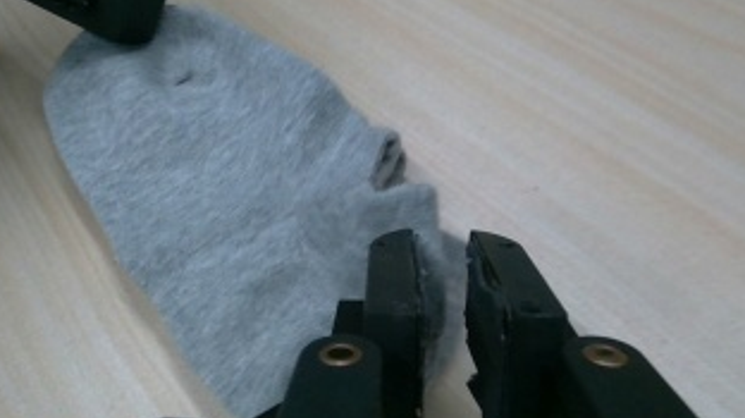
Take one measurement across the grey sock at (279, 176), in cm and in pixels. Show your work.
True span ≈ 8.0 cm
Edges: (123, 263), (369, 127)
Span in the image = √((369 - 123)² + (263 - 127)²) = 281 px
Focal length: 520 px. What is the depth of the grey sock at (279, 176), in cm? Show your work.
Distance = focal length × true span / span in the image = 520 × 8.0 / 281 = 14.8 cm
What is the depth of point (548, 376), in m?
0.069
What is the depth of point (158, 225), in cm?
13.9
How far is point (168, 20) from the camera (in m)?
0.184
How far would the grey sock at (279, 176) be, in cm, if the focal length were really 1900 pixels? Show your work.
Distance = focal length × true span / span in the image = 1900 × 8.0 / 281 = 54.1 cm
